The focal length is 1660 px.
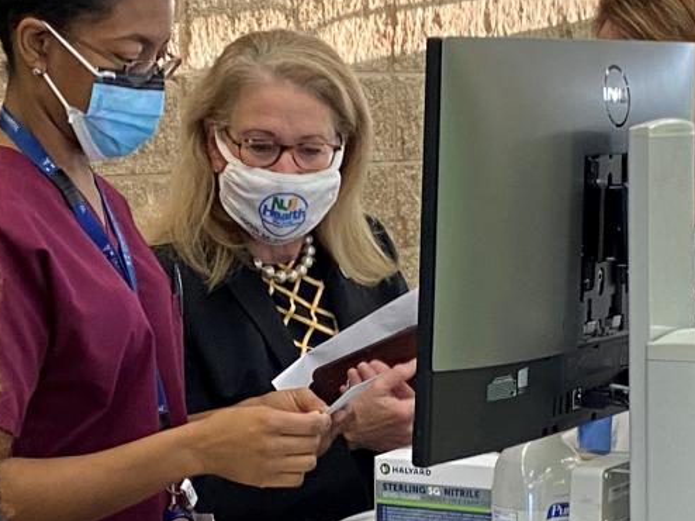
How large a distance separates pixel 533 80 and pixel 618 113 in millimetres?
180

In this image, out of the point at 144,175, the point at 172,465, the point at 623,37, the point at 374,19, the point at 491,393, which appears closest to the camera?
the point at 491,393

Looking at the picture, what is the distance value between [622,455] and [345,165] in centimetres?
79

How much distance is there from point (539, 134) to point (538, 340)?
182mm

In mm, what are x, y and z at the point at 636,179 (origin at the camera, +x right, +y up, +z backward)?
(250, 70, -1440)

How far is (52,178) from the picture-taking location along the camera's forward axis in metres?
1.76

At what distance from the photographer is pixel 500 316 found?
140cm

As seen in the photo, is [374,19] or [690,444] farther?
[374,19]

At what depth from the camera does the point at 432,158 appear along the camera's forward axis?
4.31 feet

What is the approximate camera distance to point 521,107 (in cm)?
140

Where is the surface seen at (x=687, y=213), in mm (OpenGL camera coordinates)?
(306, 42, -1499)

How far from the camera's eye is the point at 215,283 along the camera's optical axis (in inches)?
83.2

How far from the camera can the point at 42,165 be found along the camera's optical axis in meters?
1.75

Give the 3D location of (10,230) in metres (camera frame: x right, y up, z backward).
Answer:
(-0.33, 0.03, -1.64)

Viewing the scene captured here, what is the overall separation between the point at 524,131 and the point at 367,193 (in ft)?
8.19

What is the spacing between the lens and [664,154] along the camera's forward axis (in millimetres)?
1459

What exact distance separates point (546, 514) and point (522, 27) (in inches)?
120

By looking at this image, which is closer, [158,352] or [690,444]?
[690,444]

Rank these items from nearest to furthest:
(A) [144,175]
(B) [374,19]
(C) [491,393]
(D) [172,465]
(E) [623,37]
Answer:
1. (C) [491,393]
2. (D) [172,465]
3. (E) [623,37]
4. (A) [144,175]
5. (B) [374,19]

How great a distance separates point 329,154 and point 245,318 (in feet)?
0.83

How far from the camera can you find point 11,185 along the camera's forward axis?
1704 millimetres

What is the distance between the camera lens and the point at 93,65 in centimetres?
177
